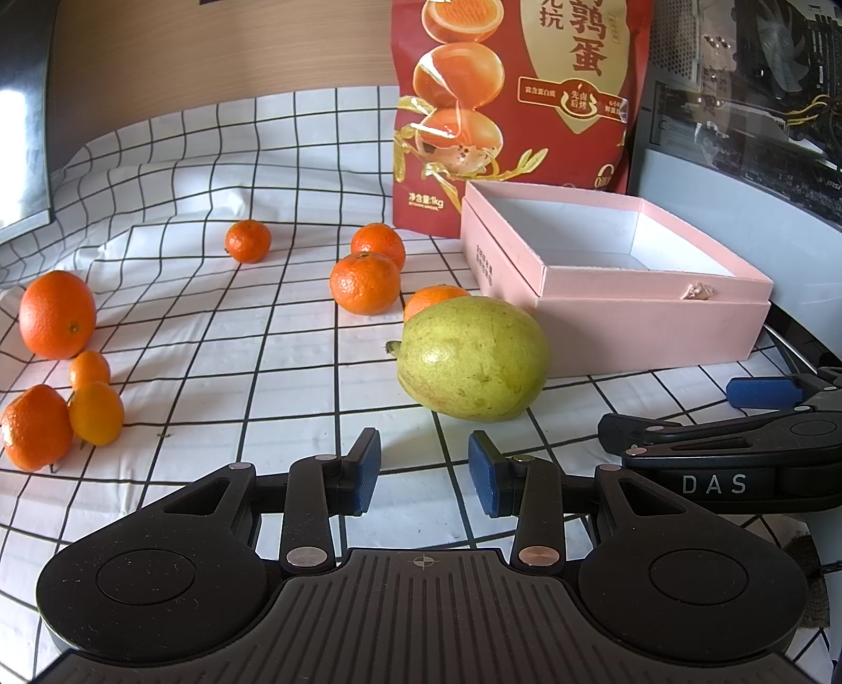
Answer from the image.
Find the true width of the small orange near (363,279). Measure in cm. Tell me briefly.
The small orange near (363,279) is roughly 4.7 cm across.
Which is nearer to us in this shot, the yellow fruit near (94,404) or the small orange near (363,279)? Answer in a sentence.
Depth-wise, of the yellow fruit near (94,404) and the small orange near (363,279), the nearer is the yellow fruit.
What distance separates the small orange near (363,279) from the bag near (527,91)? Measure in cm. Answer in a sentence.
A straight line from the small orange near (363,279) to the bag near (527,91) would be 24.4 cm long.
